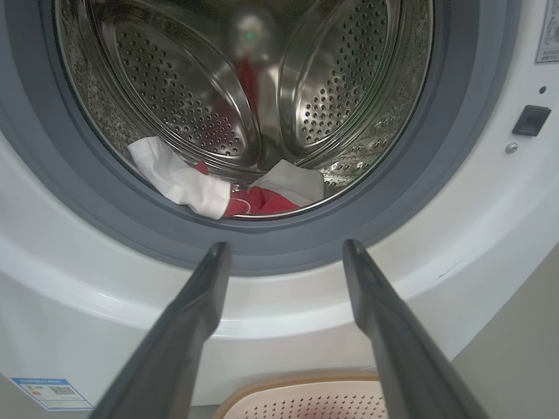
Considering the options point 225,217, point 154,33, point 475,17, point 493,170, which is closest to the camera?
point 475,17

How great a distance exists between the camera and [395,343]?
6.6 cm

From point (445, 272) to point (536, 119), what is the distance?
0.510 feet

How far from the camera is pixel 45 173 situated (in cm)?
19.8

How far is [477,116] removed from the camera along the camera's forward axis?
0.650 feet

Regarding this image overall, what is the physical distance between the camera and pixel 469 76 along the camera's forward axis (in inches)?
7.25

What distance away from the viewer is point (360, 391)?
386 mm

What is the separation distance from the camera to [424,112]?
0.234m

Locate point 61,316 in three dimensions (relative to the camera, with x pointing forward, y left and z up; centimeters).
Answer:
(26.9, 20.6, -10.1)

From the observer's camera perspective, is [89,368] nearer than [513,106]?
No

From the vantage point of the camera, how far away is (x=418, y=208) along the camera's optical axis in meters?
0.252

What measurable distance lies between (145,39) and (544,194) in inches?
20.26

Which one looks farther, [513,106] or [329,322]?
[329,322]

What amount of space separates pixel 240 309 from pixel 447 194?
0.235 metres

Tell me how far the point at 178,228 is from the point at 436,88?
0.826 ft

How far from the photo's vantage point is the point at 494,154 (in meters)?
0.221

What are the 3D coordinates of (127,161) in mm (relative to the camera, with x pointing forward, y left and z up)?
(273, 146, 46)

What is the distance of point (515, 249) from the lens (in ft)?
0.883

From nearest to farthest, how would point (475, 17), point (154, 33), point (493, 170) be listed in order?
point (475, 17)
point (493, 170)
point (154, 33)

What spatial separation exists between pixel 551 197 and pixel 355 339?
0.810 feet

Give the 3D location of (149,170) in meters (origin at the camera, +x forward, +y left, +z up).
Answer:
(0.286, 0.130, 0.039)

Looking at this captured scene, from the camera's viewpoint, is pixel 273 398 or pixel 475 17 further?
pixel 273 398

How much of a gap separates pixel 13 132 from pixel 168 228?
129 mm
